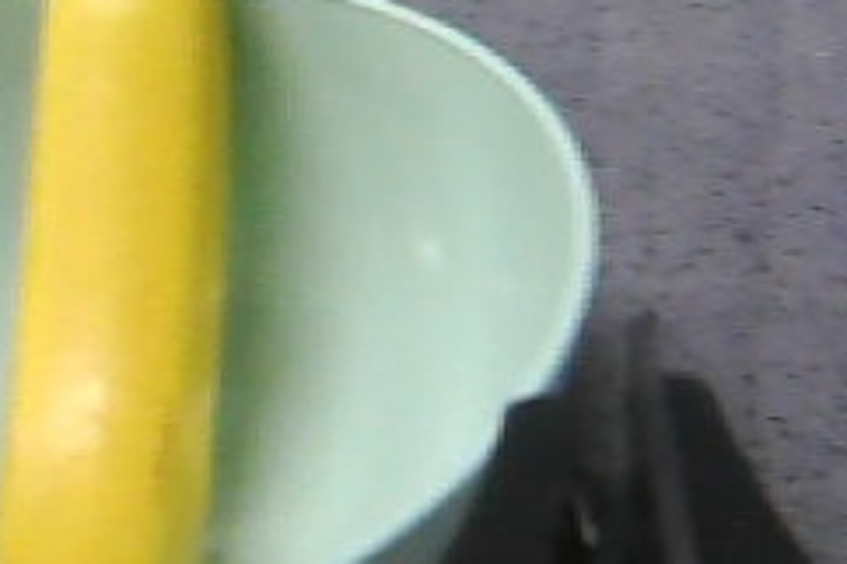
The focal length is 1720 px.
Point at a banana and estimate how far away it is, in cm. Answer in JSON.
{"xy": [120, 310], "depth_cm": 33.3}
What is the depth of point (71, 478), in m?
0.319
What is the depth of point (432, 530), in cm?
25.1
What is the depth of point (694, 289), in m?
0.445
